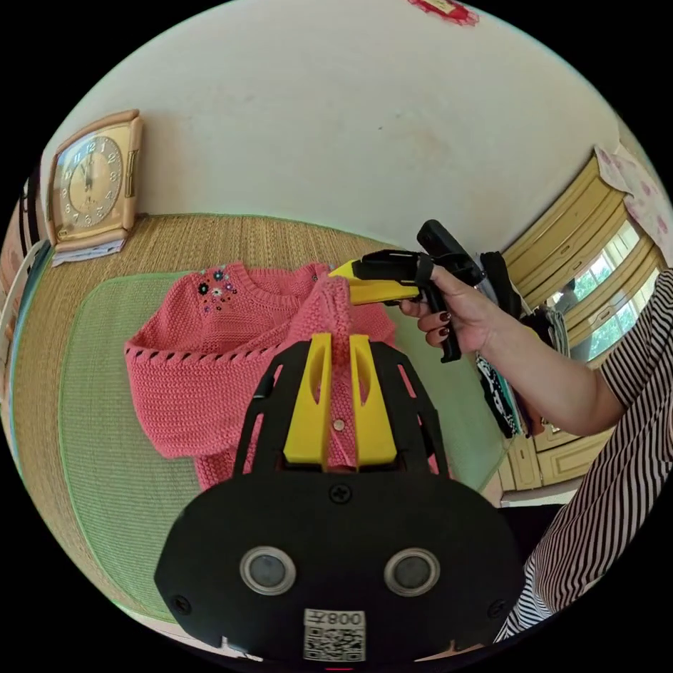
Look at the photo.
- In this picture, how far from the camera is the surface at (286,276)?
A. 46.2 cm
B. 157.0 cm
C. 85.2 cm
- A. 46.2 cm
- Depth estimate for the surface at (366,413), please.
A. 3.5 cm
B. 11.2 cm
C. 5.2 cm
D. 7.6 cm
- D. 7.6 cm
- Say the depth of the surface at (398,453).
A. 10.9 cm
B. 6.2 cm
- B. 6.2 cm
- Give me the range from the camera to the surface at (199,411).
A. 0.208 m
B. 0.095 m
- A. 0.208 m
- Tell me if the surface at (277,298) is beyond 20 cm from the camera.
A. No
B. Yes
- B. Yes
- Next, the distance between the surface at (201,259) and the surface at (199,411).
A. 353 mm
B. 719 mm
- A. 353 mm
